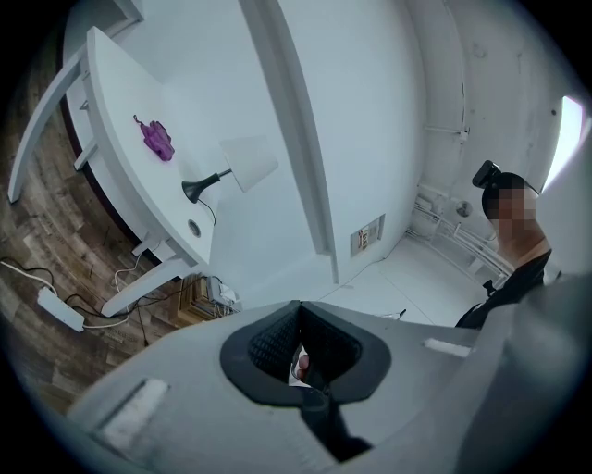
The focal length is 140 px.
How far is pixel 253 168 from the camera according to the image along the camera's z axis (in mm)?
453

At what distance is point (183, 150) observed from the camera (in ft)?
1.683

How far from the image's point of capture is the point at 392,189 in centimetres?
132.1

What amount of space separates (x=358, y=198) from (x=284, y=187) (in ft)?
2.124

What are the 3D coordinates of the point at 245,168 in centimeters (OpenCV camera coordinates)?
(-17.5, -21.7, 42.9)

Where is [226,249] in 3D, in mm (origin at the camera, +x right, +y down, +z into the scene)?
(-551, 127, 1003)

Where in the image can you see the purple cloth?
[156, 139]

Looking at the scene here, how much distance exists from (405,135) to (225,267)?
210.6cm

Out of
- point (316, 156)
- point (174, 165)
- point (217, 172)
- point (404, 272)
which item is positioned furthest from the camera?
point (404, 272)

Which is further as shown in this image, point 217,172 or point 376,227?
point 376,227

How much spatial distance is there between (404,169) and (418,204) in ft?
2.651

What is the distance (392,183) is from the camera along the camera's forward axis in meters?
1.277

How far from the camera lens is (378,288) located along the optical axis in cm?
172.9

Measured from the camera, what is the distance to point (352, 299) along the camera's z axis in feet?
5.593

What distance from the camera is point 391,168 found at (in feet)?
3.794

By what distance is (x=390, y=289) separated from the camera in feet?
5.499

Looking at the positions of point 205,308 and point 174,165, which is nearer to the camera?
point 174,165

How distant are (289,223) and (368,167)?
805 mm

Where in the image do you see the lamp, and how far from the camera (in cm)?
(241, 167), 41.8 cm
